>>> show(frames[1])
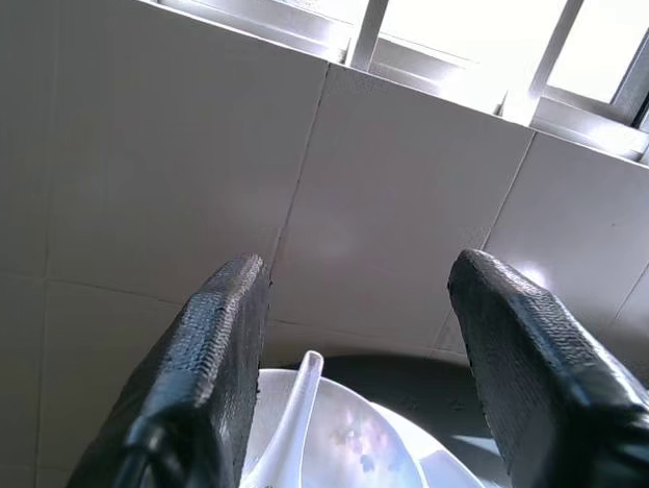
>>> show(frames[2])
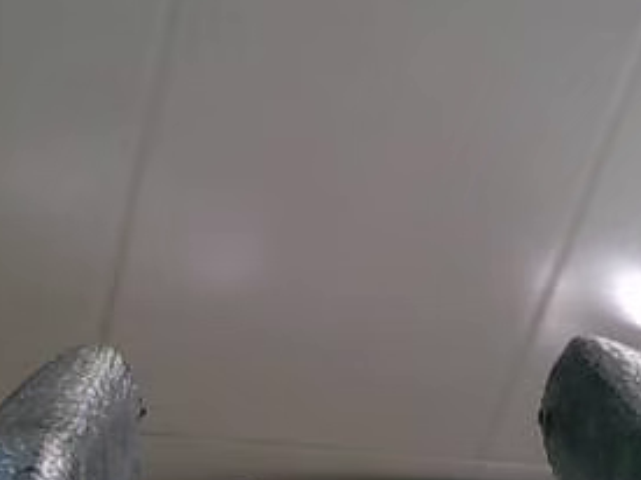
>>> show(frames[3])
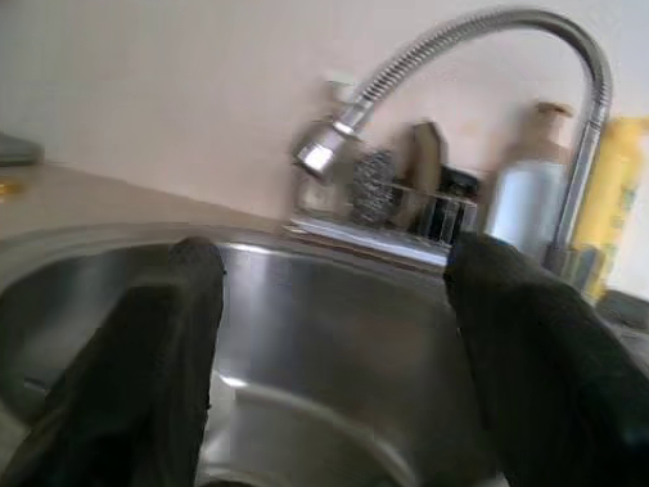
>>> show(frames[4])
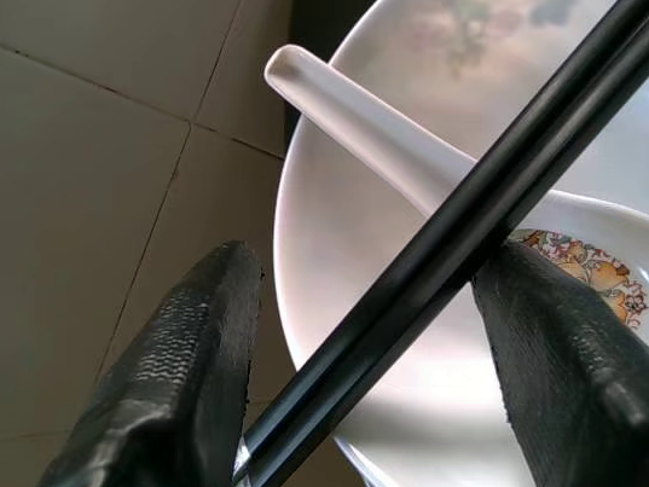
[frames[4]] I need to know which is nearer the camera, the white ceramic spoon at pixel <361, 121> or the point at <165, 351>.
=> the point at <165, 351>
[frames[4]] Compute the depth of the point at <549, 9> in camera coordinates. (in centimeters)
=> approx. 14.3 cm
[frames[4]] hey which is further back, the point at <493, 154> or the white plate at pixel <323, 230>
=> the white plate at pixel <323, 230>
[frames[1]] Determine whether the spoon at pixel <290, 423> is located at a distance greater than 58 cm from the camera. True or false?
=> false
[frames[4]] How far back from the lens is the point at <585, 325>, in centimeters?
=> approx. 6.7 cm
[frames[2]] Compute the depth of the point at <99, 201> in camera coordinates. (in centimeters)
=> approx. 33.5 cm
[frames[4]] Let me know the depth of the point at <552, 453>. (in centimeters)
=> approx. 7.0 cm
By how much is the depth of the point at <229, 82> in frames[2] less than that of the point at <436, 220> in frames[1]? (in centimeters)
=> 5.1 cm
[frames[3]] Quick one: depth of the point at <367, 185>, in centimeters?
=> approx. 53.8 cm
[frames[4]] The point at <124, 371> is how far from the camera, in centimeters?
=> approx. 6.2 cm
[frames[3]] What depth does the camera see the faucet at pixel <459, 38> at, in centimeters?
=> approx. 38.7 cm
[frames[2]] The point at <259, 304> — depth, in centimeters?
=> approx. 37.2 cm
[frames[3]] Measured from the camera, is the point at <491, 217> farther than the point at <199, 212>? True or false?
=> false
